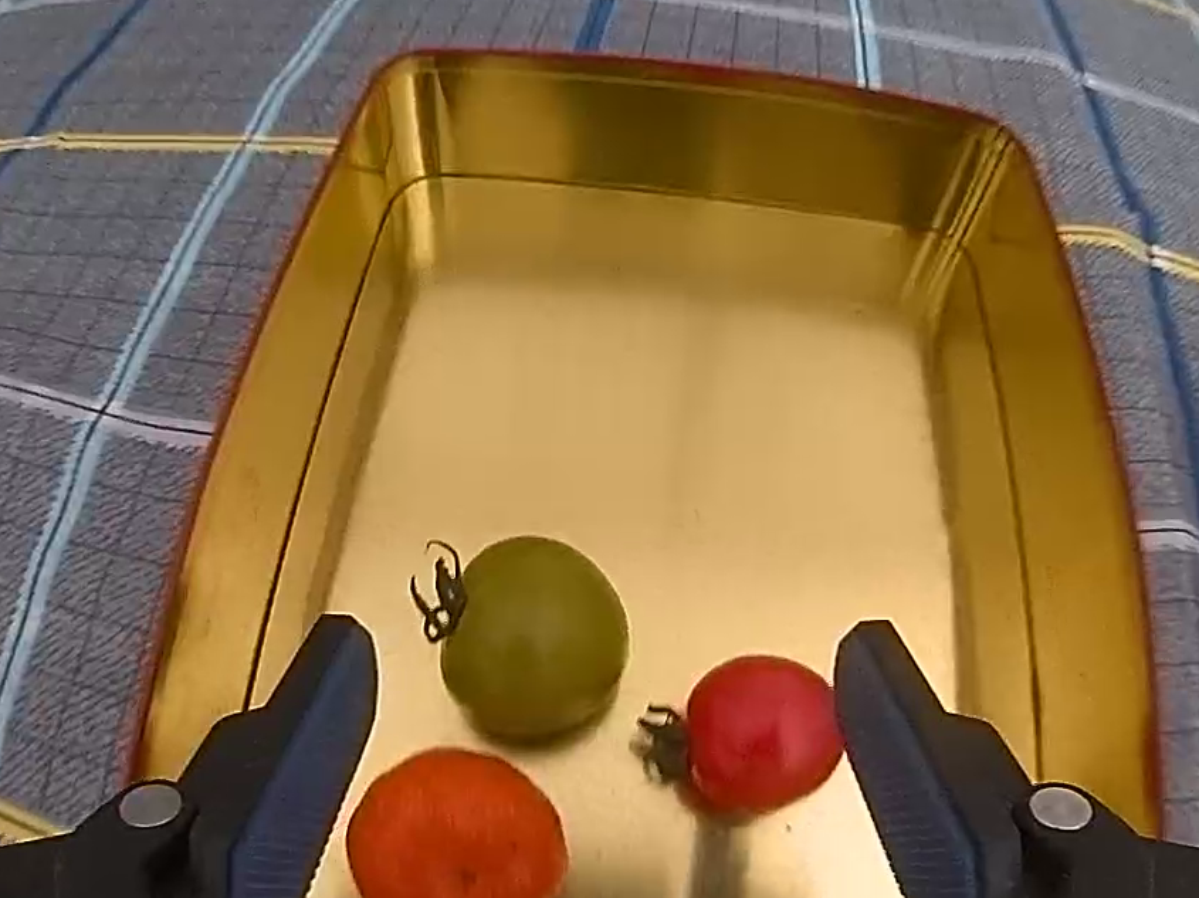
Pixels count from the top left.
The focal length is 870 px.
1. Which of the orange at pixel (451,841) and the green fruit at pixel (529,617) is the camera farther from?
green fruit
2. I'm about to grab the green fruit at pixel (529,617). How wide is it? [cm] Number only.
3.5
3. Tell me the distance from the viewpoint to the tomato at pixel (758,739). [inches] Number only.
5.8
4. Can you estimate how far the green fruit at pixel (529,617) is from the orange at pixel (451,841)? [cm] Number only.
4.3
